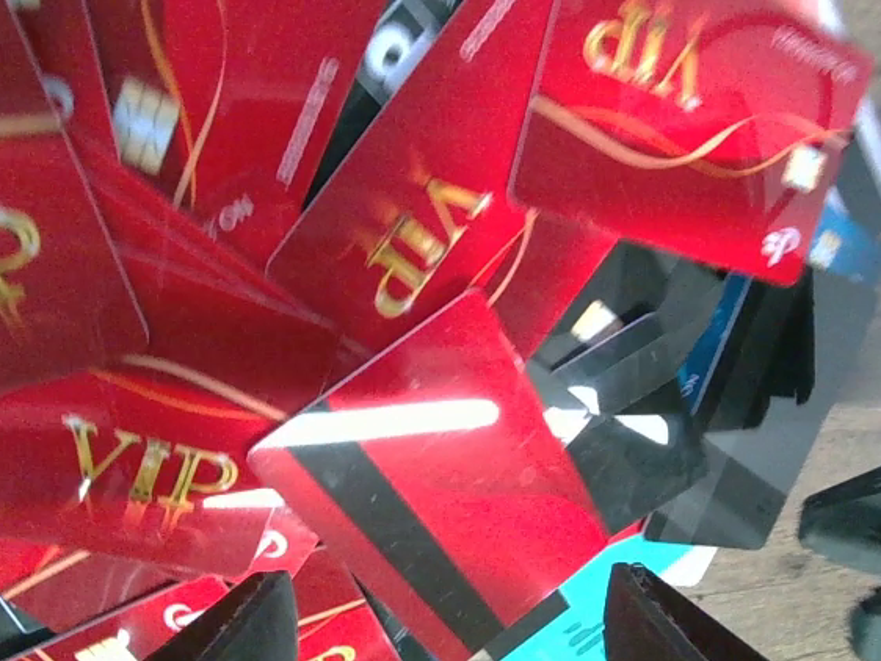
What left-right shift would put the TCP in line with the red card located at (687, 129)? I need it in inches. 1.9 inches to the right.
would 1.1 inches of forward travel leave the gripper short of the red card located at (687, 129)
(Y/N) Y.
